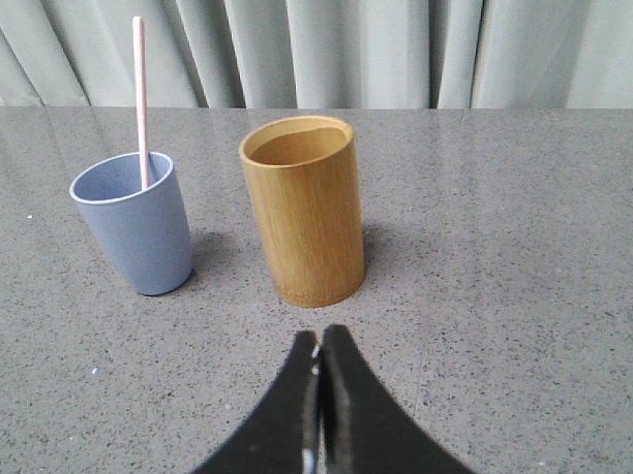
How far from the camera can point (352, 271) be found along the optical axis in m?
0.396

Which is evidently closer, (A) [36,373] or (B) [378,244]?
(A) [36,373]

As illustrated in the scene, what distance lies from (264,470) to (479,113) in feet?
2.138

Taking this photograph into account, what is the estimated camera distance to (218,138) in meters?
0.685

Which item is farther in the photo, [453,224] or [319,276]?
[453,224]

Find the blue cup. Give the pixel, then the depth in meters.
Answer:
(137, 222), 0.380 meters

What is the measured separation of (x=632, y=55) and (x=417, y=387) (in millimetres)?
506

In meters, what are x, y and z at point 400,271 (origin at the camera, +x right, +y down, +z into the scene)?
(0.071, 0.029, 0.427)

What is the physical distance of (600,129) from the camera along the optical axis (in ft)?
1.901

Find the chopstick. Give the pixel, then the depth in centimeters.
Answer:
(141,100), 40.5 centimeters

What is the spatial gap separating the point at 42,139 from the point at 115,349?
48.9 centimetres

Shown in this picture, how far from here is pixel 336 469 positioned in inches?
2.85

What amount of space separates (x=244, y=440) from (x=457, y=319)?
32.7 cm

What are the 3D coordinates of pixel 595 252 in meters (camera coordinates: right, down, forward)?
(0.227, 0.013, 0.418)

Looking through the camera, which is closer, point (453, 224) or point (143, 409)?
point (143, 409)

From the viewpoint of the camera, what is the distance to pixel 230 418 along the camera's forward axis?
1.091ft

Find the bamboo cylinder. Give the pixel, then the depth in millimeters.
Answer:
(303,209), 343 millimeters

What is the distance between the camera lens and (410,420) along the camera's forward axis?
0.076m

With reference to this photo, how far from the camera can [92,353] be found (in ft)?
1.294

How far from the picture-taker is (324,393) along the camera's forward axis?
0.291ft
